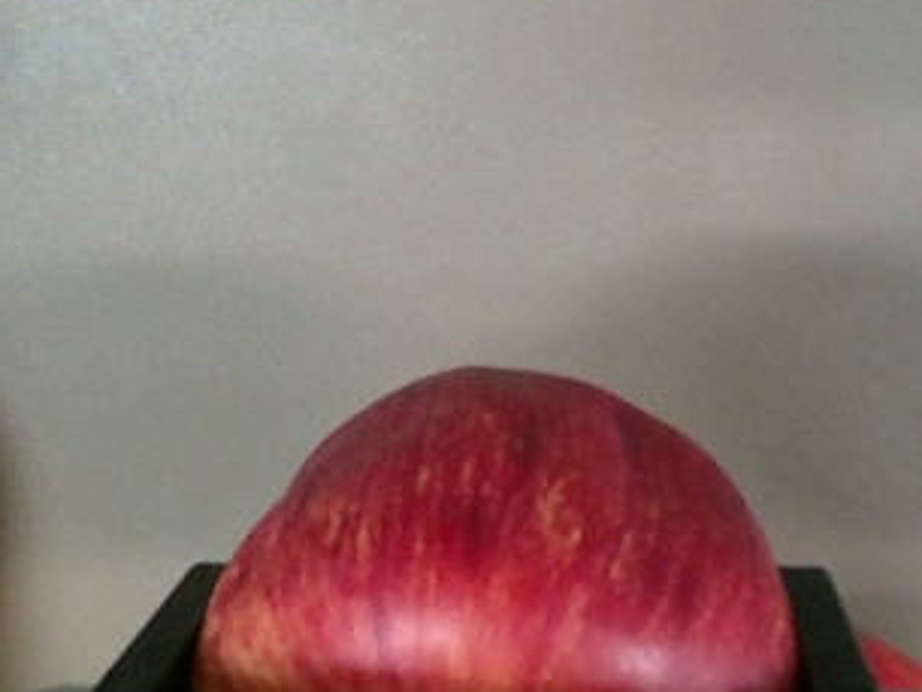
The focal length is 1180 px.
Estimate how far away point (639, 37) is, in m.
0.271
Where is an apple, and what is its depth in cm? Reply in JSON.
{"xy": [500, 666], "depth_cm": 11.4}
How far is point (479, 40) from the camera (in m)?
0.271
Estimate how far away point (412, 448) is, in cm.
12.9
